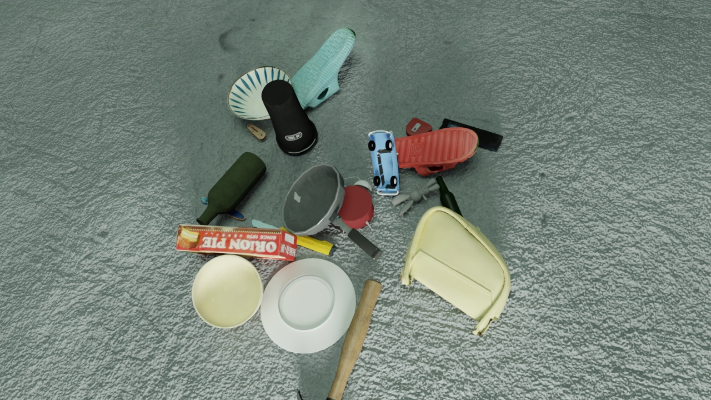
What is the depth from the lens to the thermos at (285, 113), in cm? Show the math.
Edges: (267, 83), (307, 152)
Real span across the line of sight ≈ 18.9 cm
Span in the image = √((307 − 267)² + (152 − 83)²) = 80 px
Focal length ≈ 510 px
Depth = focal length × real span ÷ span in the image = 510 × 18.9 ÷ 80 = 120.5 cm
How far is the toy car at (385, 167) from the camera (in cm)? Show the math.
Edges: (379, 130), (389, 196)
Real span across the line of sight ≈ 15.2 cm
Span in the image = √((389 − 379)² + (196 − 130)²) = 67 px
Depth = focal length × real span ÷ span in the image = 510 × 15.2 ÷ 67 = 115.7 cm
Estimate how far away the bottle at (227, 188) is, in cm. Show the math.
Edges: (257, 155), (200, 224)
Real span across the line of sight ≈ 21.2 cm
Span in the image = √((257 − 200)² + (224 − 155)²) = 89 px
Depth = focal length × real span ÷ span in the image = 510 × 21.2 ÷ 89 = 121.5 cm
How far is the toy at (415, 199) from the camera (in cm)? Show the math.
Edges: (399, 214), (439, 185)
Real span across the line of sight ≈ 11.2 cm
Span in the image = √((439 − 399)² + (214 − 185)²) = 49 px
Depth = focal length × real span ÷ span in the image = 510 × 11.2 ÷ 49 = 116.6 cm
